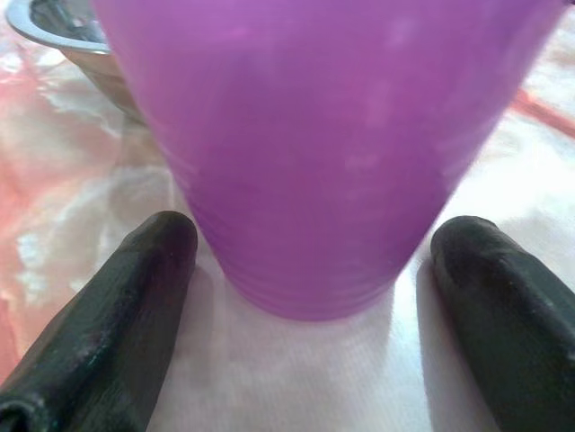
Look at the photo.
Could you estimate how far the spot at column 382, row 408 is from the camera? Reply in plain English. The spot at column 382, row 408 is at a depth of 3.1 inches.
I'd like the distance from the camera to the spot at column 76, row 93. Reply in plain English. Along the camera's viewing axis, the spot at column 76, row 93 is 7.3 inches out.
Compute the depth of the spot at column 562, row 112 in camera coordinates. Reply in plain English. Judging by eye, the spot at column 562, row 112 is 6.5 inches from the camera.
Tell me the distance from the viewpoint to the spot at column 212, row 354. Reply in plain English. In camera coordinates, the spot at column 212, row 354 has a depth of 3.5 inches.
